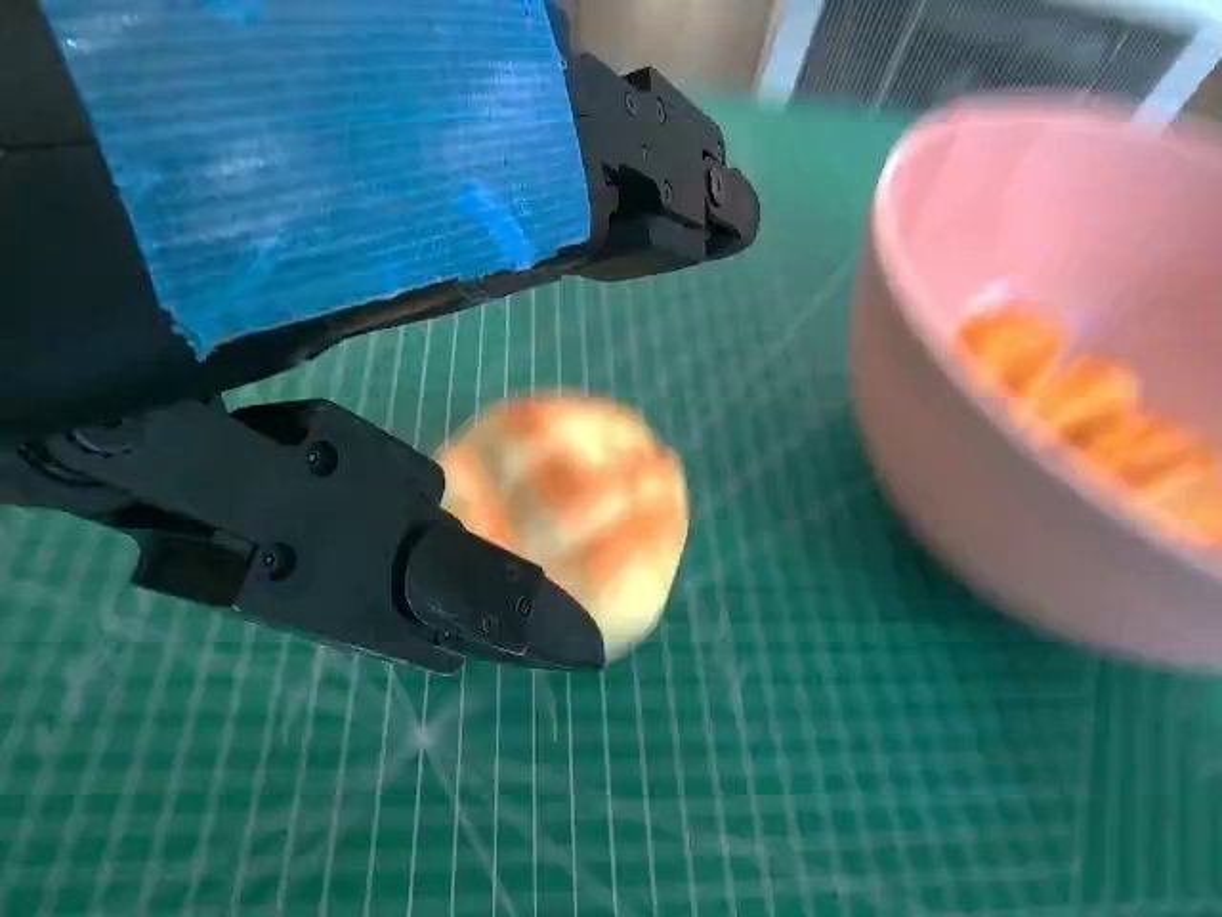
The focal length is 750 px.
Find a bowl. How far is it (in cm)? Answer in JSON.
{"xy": [1079, 211], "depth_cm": 27.3}
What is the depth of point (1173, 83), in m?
1.032
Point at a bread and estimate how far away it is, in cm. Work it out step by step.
Position in the image: (562, 478)
Edge pixels: (487, 410), (671, 583)
Apparent size = √((671 - 487)² + (583 - 410)²) = 253 px
Real size ≈ 6.7 cm
Distance from the camera = focal length · real size / apparent size = 750 · 6.7 / 253 = 19.9 cm
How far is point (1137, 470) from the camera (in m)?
0.218
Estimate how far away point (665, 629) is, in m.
0.218
